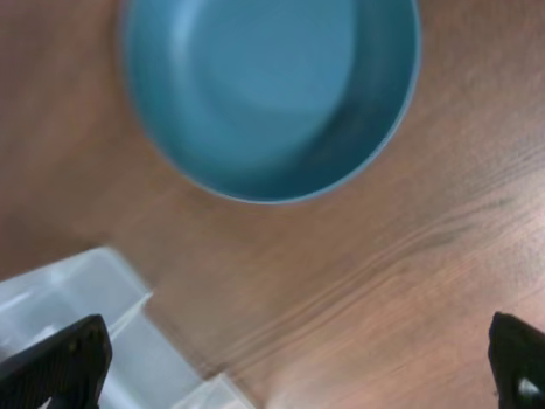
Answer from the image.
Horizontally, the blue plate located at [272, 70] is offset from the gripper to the left.
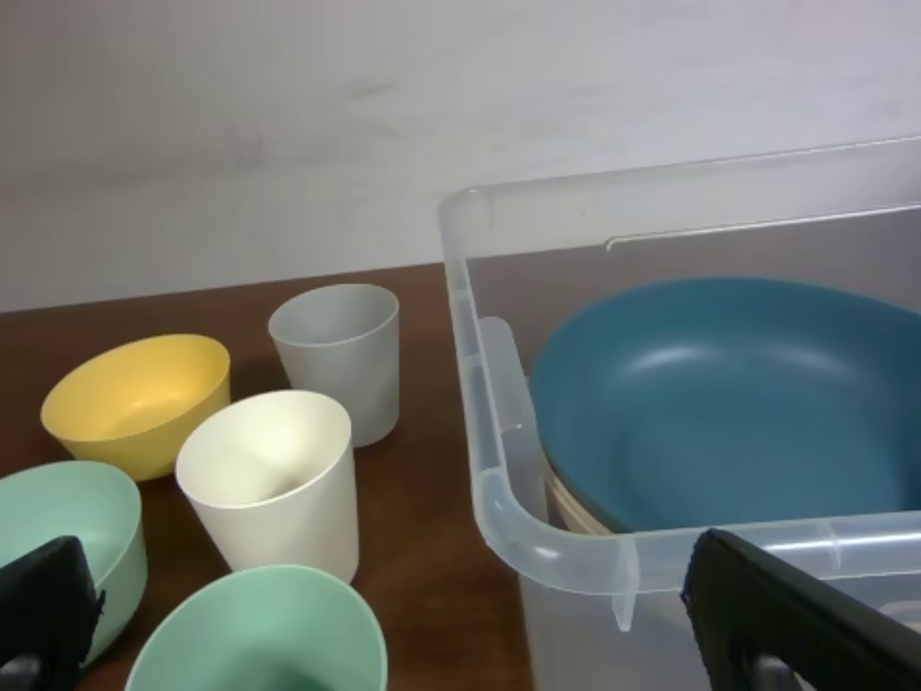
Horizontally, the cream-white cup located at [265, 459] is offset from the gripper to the left.
